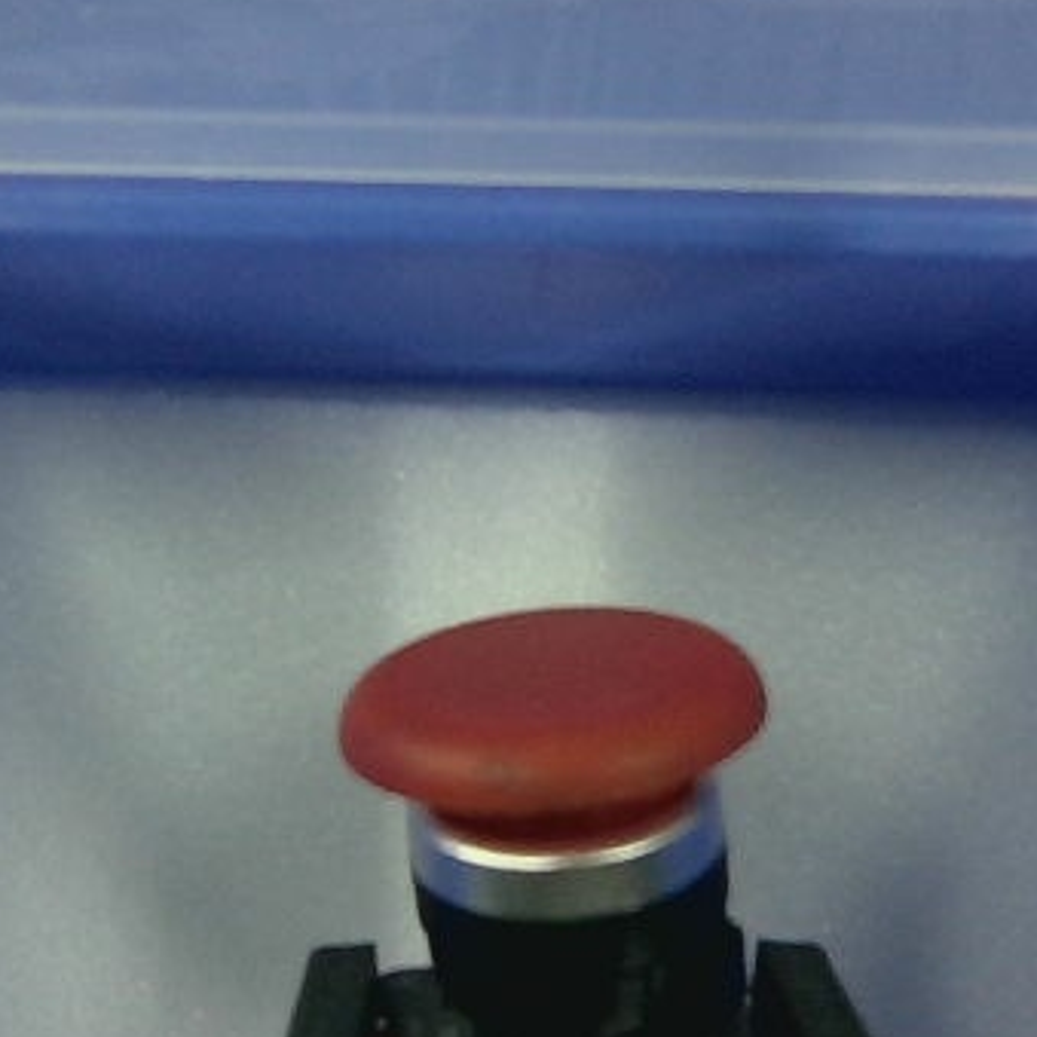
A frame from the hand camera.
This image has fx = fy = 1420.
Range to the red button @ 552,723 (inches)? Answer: 5.1in
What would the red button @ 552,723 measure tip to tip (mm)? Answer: 40mm
